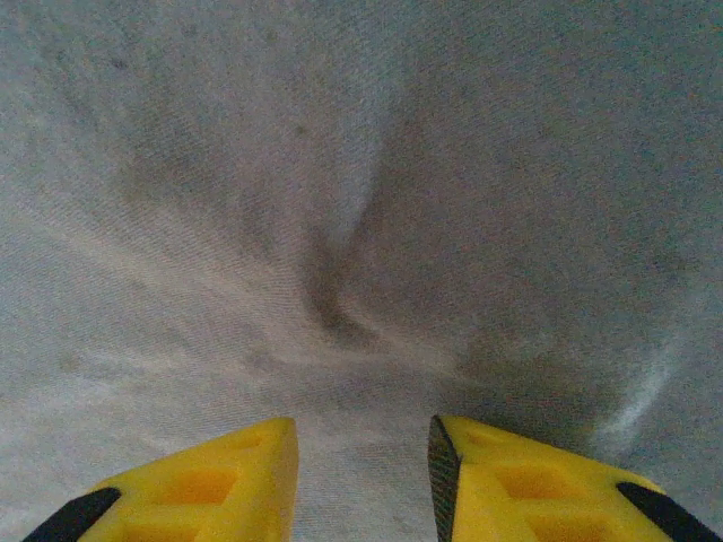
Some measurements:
Operator: What depth would a depth sensor at the camera report for the spot at 365,324? Give it in inches. Tell me briefly.
Robot: 3.7 inches from the camera.
Operator: I need to know: is the spot at 87,324 nearer the camera than the spot at 415,347 is?
Robot: no
Operator: Quick one: the spot at 165,396 nearer the lens than the spot at 231,203?
Robot: no
Operator: For this image, determine the depth of the spot at 218,468. Give it in inches. Tell me briefly.
Robot: The depth is 2.7 inches.
Operator: From where this photo was taken, how far away is the spot at 665,315? Give it in inches. Tell me briefly.
Robot: About 3.1 inches from the camera.
